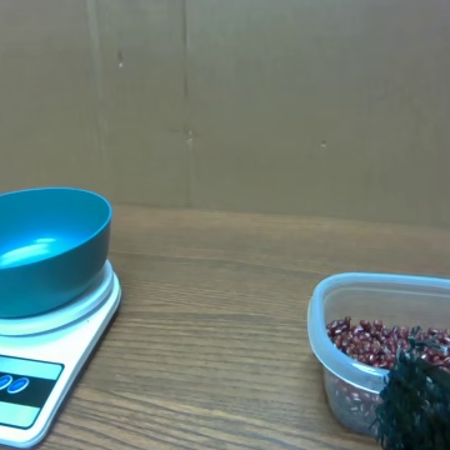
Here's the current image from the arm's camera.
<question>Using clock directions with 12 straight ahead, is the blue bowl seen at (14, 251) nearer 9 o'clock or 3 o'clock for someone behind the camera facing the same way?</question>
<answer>9 o'clock</answer>
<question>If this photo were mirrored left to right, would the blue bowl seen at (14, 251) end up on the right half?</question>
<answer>yes</answer>
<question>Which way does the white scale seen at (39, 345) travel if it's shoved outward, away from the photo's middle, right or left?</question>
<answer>left</answer>
